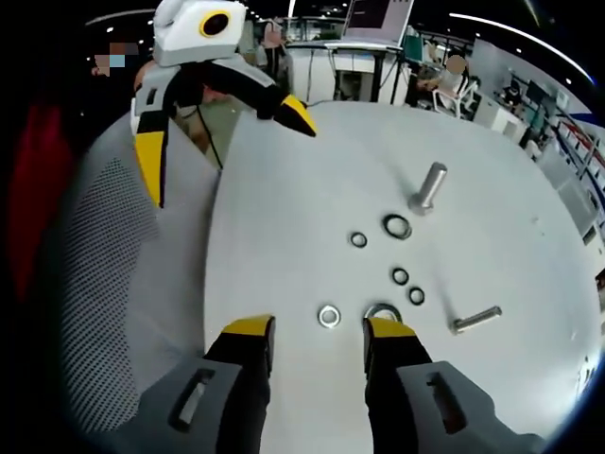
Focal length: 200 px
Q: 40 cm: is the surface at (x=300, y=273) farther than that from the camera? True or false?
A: false
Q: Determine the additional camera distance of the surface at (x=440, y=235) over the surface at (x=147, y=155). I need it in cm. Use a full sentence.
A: In this image, the surface at (x=440, y=235) is behind the surface at (x=147, y=155) by roughly 11.8 cm.
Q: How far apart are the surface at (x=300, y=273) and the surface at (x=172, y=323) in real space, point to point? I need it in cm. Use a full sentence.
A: The segment joining the surface at (x=300, y=273) and the surface at (x=172, y=323) has a length of 15.9 cm.
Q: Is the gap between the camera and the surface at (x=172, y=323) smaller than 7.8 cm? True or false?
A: false
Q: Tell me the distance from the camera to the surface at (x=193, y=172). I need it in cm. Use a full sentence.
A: The surface at (x=193, y=172) appears at a camera distance of 22.8 cm.
